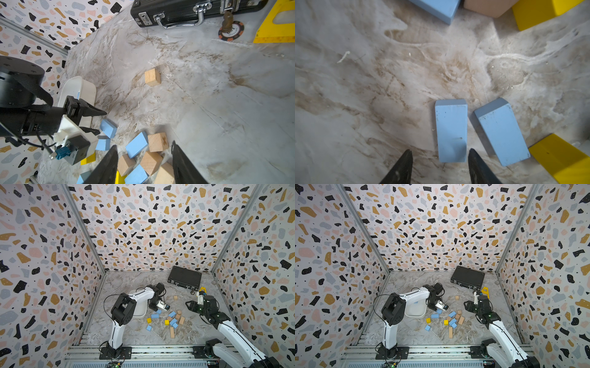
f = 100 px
The blue block near (451, 131) appears at a camera distance of 98 mm.
For the fingers to line up with the blue block near (451, 131), the hand should shift 10 mm right.
